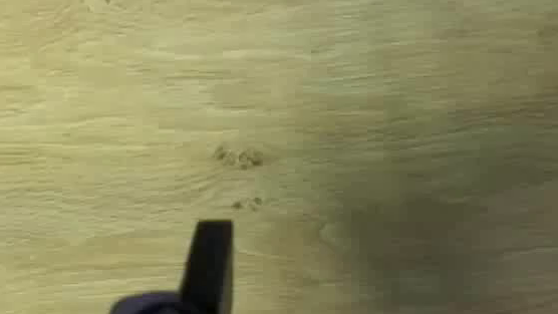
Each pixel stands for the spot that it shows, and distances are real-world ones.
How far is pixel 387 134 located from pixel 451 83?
3.9 centimetres

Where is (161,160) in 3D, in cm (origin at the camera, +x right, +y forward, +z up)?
(-6.2, 38.8, -0.2)

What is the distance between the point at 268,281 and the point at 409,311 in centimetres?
7.9

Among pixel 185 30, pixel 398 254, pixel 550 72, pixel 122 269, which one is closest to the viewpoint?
pixel 550 72

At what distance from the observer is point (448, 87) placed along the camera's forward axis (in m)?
0.35

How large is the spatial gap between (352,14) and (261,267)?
14.7cm

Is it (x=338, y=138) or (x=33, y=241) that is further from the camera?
(x=33, y=241)

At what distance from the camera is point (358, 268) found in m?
0.39

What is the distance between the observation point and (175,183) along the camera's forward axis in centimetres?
39.2

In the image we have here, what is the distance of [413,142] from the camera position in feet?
1.18

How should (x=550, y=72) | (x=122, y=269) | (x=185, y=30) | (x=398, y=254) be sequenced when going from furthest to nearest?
(x=122, y=269), (x=398, y=254), (x=185, y=30), (x=550, y=72)

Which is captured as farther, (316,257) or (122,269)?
(122,269)

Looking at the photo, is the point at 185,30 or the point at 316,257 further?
the point at 316,257

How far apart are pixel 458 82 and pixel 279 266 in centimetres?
13.7

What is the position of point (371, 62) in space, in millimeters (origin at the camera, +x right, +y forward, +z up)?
(44, 349, 44)

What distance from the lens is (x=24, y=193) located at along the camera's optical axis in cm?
41.1

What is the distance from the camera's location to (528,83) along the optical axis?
340 mm

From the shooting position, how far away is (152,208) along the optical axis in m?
0.40

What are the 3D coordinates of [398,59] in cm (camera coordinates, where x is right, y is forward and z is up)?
(5.6, 34.6, 4.5)

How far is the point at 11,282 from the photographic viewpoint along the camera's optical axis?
17.22 inches

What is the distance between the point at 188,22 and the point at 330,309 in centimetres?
17.3

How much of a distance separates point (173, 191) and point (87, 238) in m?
0.06

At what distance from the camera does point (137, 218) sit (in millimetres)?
404
